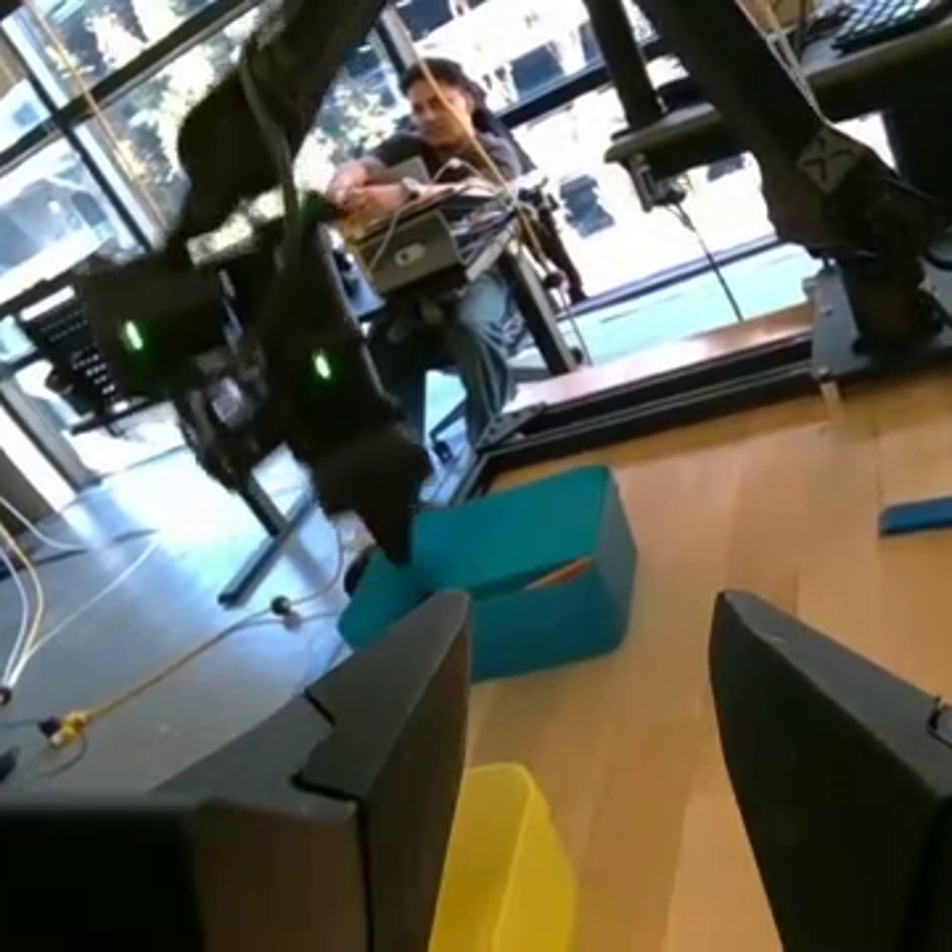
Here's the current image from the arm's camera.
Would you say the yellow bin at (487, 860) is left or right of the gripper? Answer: Left
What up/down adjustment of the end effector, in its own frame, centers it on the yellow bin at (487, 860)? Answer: Down by 26.0 cm
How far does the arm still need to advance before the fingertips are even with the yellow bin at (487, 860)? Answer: About 23.4 cm
